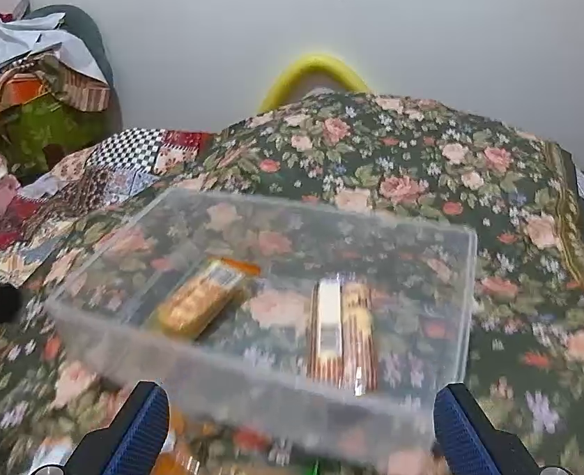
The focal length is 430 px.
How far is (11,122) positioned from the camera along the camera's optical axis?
4.390 feet

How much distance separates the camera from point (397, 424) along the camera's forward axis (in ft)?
0.596

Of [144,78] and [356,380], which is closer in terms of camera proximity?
[356,380]

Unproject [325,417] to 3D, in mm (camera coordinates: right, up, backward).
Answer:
(16, -89, -200)

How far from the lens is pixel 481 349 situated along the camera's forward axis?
0.960 feet

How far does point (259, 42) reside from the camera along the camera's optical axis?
1482 millimetres

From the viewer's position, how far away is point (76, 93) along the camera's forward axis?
1481mm

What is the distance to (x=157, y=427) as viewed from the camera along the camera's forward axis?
0.100 meters

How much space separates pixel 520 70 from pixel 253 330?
4.763 ft

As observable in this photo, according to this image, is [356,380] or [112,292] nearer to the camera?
[356,380]

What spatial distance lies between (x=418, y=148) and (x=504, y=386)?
469mm

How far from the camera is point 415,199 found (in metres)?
0.571

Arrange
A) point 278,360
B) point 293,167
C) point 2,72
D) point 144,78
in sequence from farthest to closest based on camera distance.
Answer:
1. point 144,78
2. point 2,72
3. point 293,167
4. point 278,360

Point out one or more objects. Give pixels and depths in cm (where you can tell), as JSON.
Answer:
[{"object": "purple-ended biscuit pack", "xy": [342, 334], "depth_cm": 27.6}, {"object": "clear plastic box", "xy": [243, 378]}, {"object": "orange-wrapped biscuit pack", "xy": [198, 297], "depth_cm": 31.6}]

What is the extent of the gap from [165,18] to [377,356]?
163.0 centimetres

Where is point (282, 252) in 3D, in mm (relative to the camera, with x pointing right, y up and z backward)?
(-8, -12, -347)

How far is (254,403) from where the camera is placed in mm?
218

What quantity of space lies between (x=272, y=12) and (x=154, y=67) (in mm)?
540
